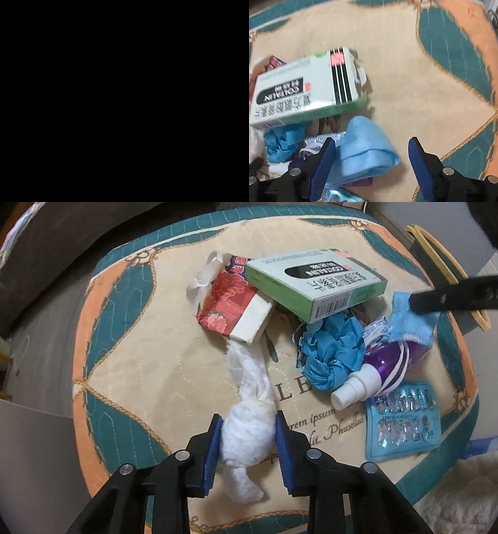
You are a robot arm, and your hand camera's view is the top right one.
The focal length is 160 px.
Q1. Compare the depth of the tissue at (253, 148) and the light blue mask at (366, 155). Which is farther? Answer in a sentence.
A1. Of the tissue at (253, 148) and the light blue mask at (366, 155), the one farther from the camera is the tissue.

Q2. What's the spatial distance between the mat at (425, 64) and the tissue at (253, 148)? Answer in a sentence.
A2. The 3D distance between the mat at (425, 64) and the tissue at (253, 148) comes to 24.6 cm.

Q3. Which is closer to where the photo was taken from, the spot at pixel (313, 12) or the spot at pixel (454, 159)? Answer in a sentence.
A3. In this photo, of the spot at pixel (313, 12) and the spot at pixel (454, 159), the one closer to the camera is the spot at pixel (454, 159).

Q4. Is the gap between the camera and the mat at (425, 64) smaller than 9.6 cm? (yes/no)
A4. No.

